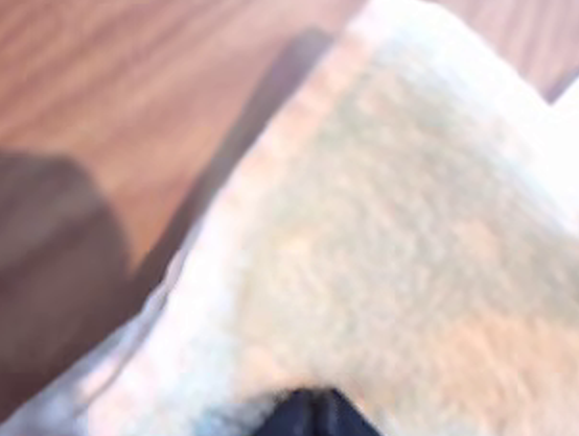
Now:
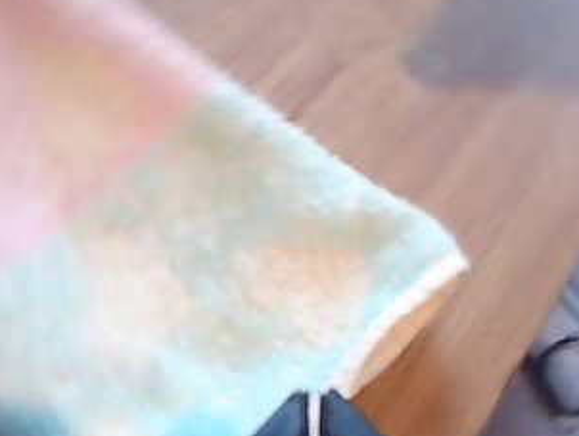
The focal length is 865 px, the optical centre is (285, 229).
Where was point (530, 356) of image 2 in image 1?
out of view
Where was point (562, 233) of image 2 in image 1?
out of view
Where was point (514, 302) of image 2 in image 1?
out of view
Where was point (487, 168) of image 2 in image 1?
out of view
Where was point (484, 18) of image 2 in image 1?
out of view
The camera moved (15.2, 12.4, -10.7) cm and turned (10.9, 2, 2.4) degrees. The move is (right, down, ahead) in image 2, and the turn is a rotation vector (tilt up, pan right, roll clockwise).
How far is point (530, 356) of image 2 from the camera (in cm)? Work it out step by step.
Same point in image 1: out of view, so can't triangulate
Depth ≈ 23.5 cm
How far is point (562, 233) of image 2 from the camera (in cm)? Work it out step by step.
Same point in image 1: out of view, so can't triangulate
Depth ≈ 26.0 cm
